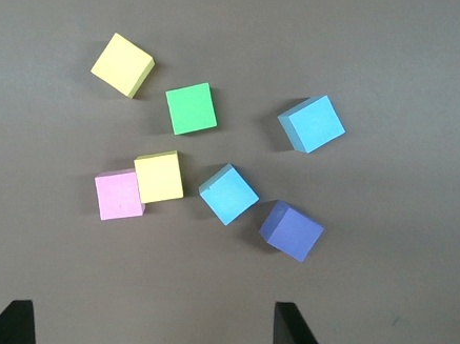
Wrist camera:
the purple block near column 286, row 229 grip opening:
0.08m.
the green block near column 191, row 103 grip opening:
0.06m.
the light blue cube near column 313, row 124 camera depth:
0.56m.
